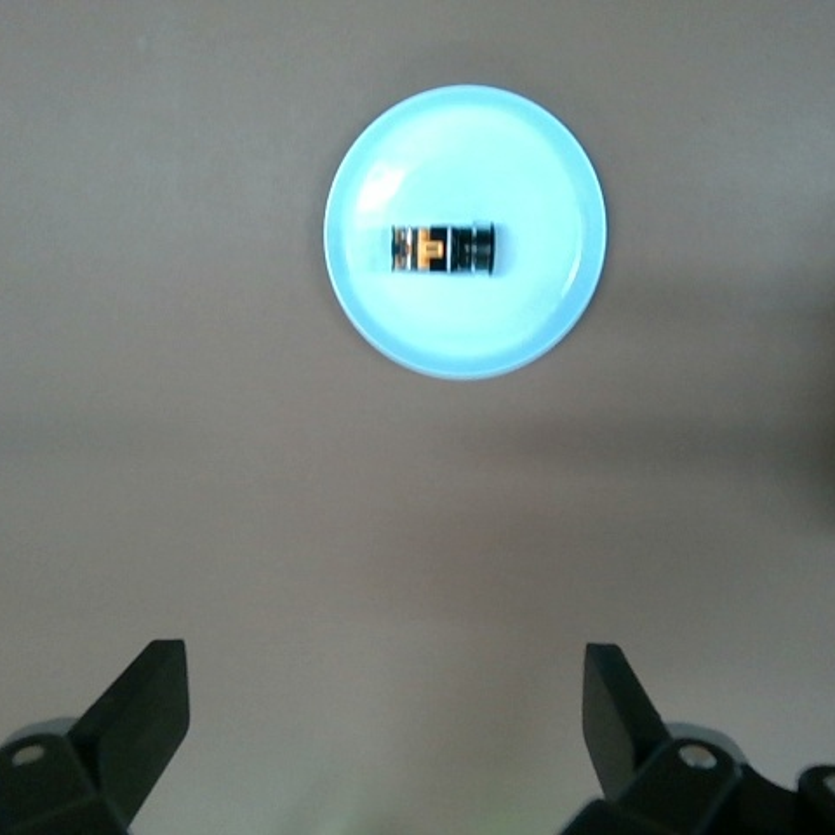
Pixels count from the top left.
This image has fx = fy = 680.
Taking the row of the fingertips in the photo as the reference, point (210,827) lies below it.
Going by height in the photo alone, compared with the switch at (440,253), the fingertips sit lower.
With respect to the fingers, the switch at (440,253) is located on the right.
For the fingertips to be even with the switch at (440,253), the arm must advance 28.1 cm.
